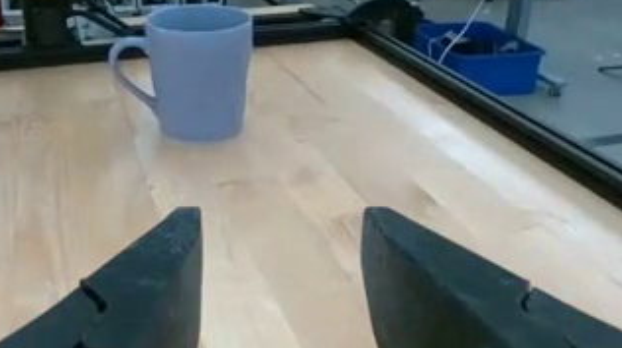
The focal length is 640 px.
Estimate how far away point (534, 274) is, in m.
0.366
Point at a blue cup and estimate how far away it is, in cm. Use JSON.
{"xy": [195, 44], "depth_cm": 48.4}
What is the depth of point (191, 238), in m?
0.091
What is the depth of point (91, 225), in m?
0.420
